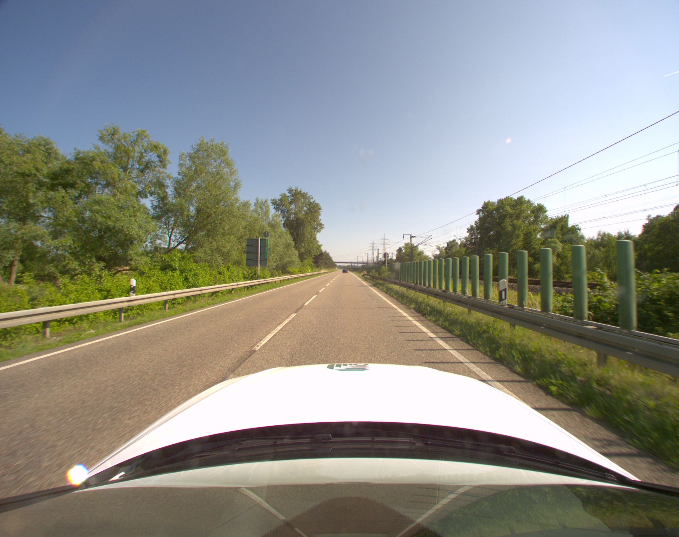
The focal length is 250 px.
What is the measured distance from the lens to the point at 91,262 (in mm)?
14509

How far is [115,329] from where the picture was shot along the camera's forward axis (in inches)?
262

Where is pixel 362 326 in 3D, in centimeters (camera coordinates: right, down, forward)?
(46, 154, 663)

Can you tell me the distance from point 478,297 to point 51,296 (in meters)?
12.7

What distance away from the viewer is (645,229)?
51103mm

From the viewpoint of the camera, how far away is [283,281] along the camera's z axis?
29327 mm

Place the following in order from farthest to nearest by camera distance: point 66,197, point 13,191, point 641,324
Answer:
1. point 13,191
2. point 66,197
3. point 641,324

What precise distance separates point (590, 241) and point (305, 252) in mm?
59547

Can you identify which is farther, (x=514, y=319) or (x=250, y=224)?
(x=250, y=224)

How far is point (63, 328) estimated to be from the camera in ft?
25.7

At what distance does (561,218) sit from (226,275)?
76942 mm

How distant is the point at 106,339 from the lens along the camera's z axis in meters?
5.75

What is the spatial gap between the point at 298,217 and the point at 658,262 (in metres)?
63.2

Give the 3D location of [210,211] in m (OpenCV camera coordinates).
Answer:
(-9.41, -3.85, 17.84)

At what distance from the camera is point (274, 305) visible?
1088 centimetres

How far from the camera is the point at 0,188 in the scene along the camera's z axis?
50.3ft

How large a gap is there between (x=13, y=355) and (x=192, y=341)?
2.99 metres

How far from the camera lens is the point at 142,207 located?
1564cm

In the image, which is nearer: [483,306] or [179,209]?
[483,306]

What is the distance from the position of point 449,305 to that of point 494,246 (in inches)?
2919

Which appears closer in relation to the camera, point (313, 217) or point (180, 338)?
point (180, 338)

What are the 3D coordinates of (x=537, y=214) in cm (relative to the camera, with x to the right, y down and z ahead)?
(5660, -1513, 7452)

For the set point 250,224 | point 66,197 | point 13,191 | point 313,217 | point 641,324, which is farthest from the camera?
point 313,217
